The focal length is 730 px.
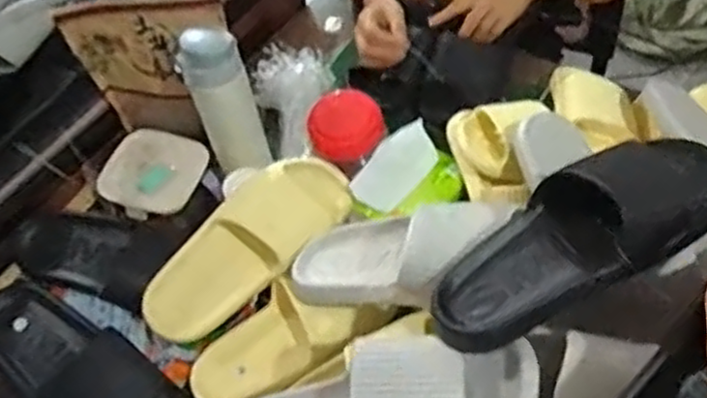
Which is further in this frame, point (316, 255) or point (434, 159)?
point (434, 159)

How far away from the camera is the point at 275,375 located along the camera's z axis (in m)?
0.769

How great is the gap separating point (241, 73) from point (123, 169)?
18.7 centimetres

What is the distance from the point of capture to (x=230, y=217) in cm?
79.8

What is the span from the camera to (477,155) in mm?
810

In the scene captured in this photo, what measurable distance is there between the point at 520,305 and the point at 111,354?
429 millimetres

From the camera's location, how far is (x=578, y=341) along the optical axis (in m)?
0.539

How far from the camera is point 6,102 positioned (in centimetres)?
89.4

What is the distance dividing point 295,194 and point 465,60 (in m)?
0.342

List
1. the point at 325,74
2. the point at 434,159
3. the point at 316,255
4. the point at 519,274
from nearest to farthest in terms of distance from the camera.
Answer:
the point at 519,274 → the point at 316,255 → the point at 434,159 → the point at 325,74

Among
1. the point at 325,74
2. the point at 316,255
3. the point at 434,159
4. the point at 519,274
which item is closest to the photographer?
the point at 519,274

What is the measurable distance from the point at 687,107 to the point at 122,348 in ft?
2.195

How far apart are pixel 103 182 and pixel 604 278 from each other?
59.5cm

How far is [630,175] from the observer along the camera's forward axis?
55.2 centimetres

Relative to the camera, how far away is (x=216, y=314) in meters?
0.797

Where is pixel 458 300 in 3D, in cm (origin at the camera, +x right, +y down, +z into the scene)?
(8.7, 8.2, 57.7)

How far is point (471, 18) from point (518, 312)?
56.9 centimetres

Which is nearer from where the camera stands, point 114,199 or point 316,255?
point 316,255

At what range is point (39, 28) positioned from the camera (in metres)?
0.945

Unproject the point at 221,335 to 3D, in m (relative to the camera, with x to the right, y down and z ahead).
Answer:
(-0.135, 0.147, 0.806)

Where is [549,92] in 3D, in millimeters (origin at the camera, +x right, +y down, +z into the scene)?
(249, -133, 894)

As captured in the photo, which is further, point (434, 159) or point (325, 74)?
point (325, 74)

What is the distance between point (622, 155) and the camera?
0.579 m
